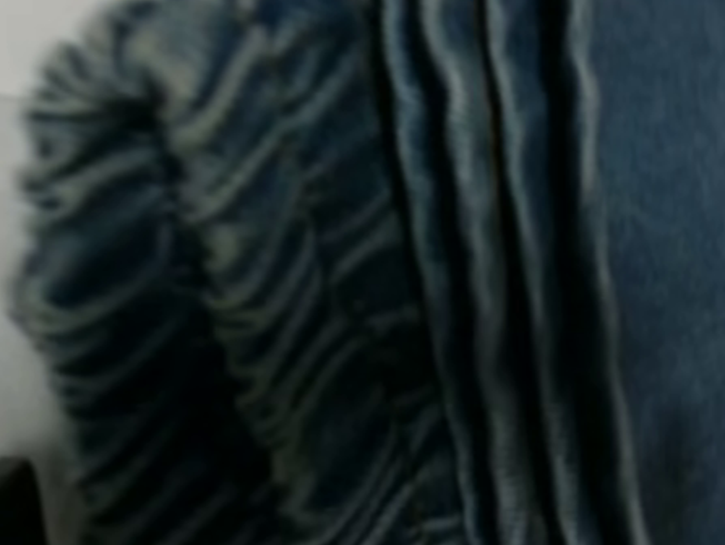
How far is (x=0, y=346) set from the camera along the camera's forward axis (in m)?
0.119

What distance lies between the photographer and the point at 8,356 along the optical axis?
4.68 inches

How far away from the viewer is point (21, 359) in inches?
4.70

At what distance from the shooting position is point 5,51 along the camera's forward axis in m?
0.120

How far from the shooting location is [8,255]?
11.8 cm
